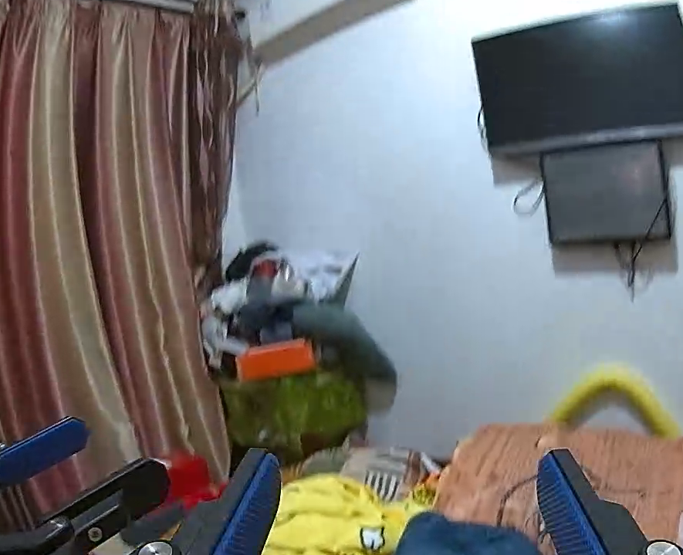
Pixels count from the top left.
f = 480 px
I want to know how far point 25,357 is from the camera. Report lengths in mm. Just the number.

1449

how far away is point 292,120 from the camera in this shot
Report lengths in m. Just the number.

2.118

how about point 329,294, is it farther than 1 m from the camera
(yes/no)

Yes

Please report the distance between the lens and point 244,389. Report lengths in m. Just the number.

1.770

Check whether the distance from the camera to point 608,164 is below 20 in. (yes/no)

No

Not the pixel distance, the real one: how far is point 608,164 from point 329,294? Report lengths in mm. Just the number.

1137

